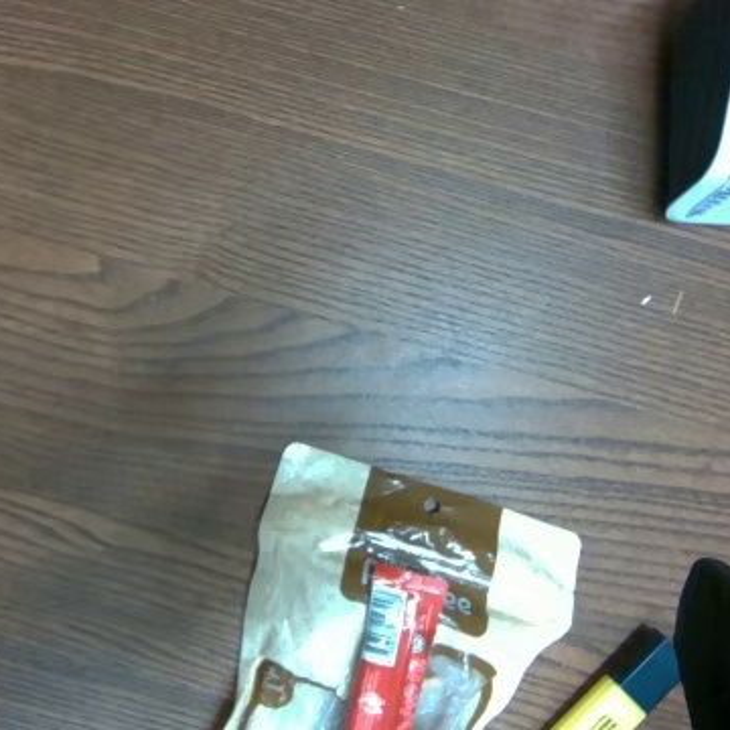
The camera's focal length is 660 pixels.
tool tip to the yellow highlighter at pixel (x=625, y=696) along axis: 14 centimeters
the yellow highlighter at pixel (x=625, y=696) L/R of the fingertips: right
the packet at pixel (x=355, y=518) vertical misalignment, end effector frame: down 13 centimeters
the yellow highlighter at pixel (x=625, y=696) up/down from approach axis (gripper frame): down 21 centimeters
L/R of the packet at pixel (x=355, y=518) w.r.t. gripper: right
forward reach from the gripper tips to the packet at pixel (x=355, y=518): 18 centimeters
